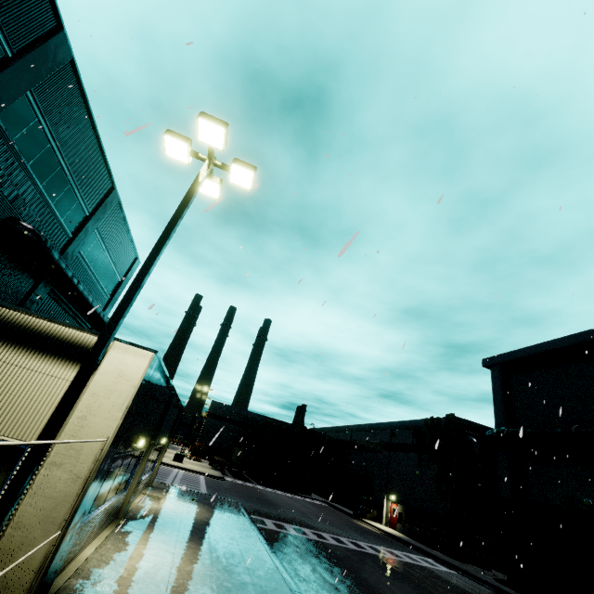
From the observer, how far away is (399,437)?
35531mm

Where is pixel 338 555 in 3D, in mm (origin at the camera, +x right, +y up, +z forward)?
(2262, -14156, 16266)

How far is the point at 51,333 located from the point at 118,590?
20.0ft

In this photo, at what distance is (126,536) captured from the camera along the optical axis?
10602 mm

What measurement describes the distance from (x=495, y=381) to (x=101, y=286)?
32.3m

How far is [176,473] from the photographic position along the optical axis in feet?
101

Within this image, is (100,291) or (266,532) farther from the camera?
(100,291)

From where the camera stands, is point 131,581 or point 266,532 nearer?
point 131,581

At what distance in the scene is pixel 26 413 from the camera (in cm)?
628

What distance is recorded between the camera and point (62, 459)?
235 inches

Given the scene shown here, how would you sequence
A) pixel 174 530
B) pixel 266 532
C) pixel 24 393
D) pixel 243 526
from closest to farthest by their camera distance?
1. pixel 24 393
2. pixel 174 530
3. pixel 243 526
4. pixel 266 532

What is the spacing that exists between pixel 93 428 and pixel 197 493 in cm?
1901

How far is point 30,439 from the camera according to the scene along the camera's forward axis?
6129 millimetres

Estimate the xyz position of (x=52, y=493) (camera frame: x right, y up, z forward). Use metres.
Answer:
(-4.72, -3.79, 5.73)

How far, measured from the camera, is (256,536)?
47.1 ft

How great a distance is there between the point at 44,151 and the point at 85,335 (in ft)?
33.7

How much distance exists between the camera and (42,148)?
1227 cm

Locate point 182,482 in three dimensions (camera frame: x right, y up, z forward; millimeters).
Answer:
(-10167, -16424, 26344)

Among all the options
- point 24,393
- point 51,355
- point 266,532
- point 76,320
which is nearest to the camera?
point 24,393

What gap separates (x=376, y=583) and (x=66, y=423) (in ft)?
49.2

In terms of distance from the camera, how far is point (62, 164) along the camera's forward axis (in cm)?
1346

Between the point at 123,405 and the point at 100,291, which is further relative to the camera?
the point at 100,291

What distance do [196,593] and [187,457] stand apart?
175 feet
